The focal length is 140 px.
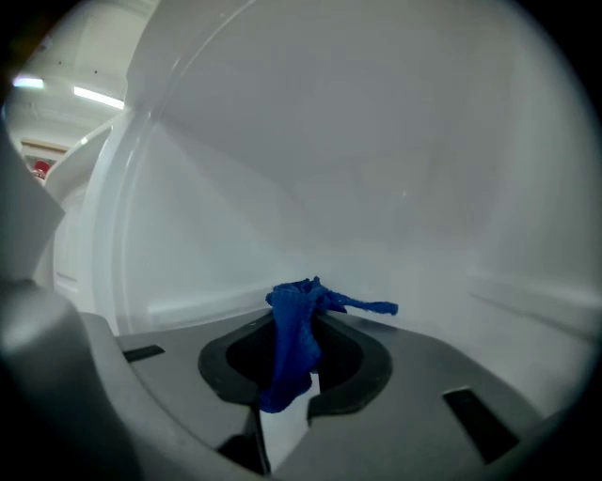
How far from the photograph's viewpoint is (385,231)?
5.13 inches

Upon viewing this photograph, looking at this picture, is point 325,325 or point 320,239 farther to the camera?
point 320,239

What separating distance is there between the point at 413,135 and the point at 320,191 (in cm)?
12.2

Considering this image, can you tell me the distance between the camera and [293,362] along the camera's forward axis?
0.253 feet

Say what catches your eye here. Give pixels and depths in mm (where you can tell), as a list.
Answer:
- white water dispenser cabinet (376,188)
- blue cloth (293,344): 81 mm

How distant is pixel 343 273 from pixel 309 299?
0.066 meters

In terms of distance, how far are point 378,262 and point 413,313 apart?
0.064m

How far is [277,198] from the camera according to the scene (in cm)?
17.5

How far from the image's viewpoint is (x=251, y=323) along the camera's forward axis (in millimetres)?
76

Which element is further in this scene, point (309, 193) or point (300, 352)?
point (309, 193)

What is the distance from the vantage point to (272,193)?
17.2 cm

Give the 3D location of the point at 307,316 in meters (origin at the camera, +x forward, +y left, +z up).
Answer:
(0.088, -0.004, -0.052)

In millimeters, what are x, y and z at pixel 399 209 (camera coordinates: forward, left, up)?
(123, -98, 30)

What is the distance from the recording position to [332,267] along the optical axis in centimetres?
15.3

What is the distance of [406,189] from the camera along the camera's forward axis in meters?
0.118

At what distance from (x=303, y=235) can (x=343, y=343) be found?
0.397 ft

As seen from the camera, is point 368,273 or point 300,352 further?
point 368,273

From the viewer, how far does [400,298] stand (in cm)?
11.8
